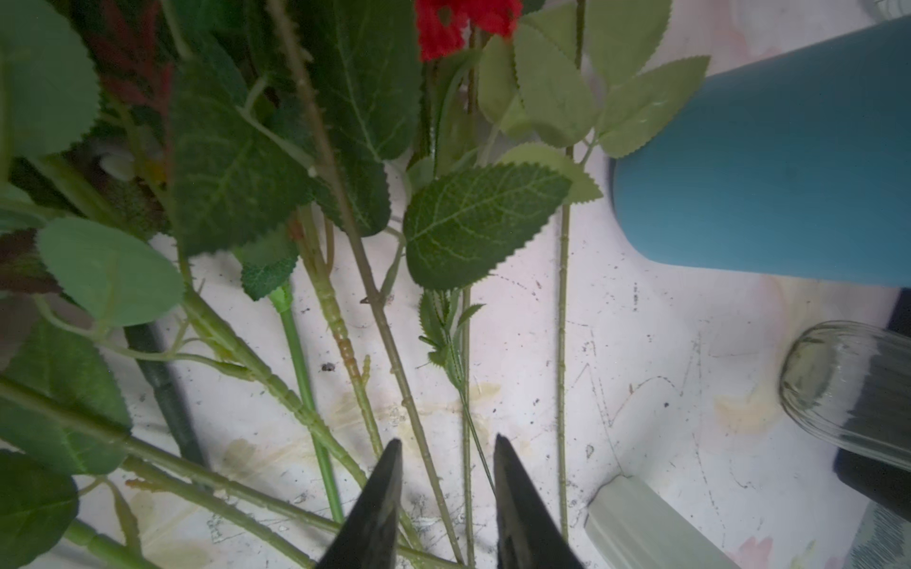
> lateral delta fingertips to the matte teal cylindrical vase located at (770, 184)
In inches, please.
Should be 4.9 inches right.
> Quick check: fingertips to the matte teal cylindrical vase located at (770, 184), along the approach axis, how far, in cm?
6.3 centimeters or so.
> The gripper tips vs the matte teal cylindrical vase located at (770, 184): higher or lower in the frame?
The gripper tips are lower in the frame.
